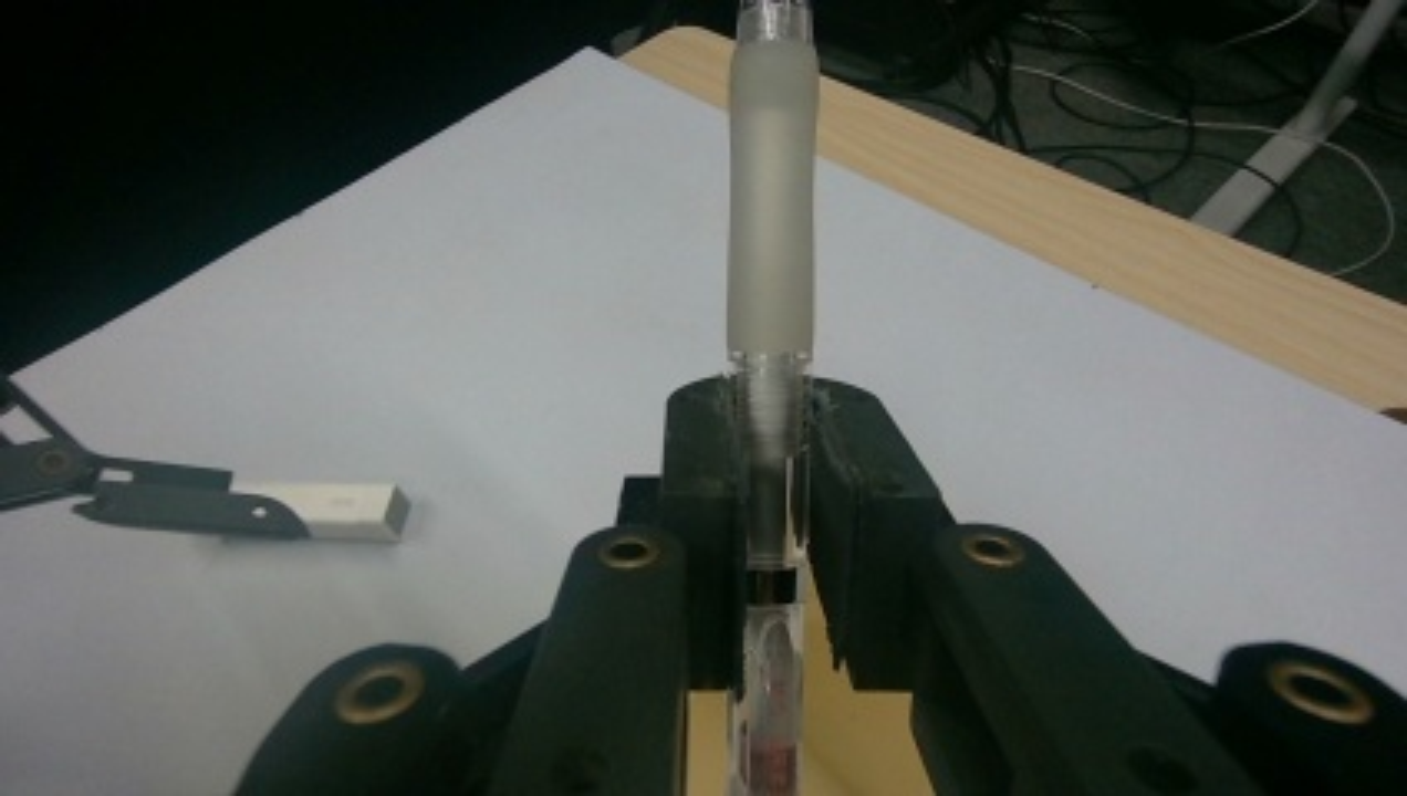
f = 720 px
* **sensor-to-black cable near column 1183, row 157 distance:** 1354 millimeters.
